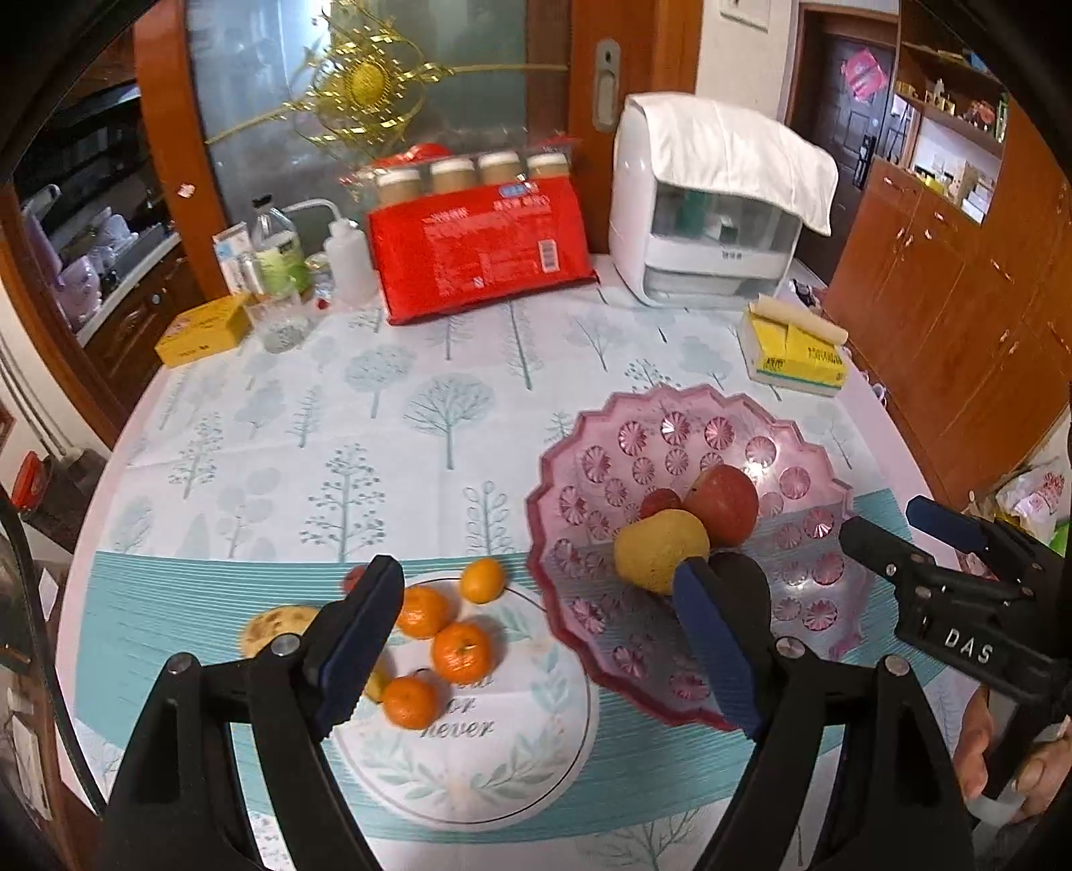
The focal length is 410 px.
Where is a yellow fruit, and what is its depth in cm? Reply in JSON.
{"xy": [659, 545], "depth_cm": 25.1}
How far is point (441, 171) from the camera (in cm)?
41.2
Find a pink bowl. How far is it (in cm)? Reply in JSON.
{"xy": [697, 409], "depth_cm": 34.4}
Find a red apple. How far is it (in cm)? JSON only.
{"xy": [727, 502], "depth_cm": 27.8}
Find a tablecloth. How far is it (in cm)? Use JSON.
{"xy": [402, 429], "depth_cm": 40.1}
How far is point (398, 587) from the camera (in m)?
0.107
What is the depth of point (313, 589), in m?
0.298
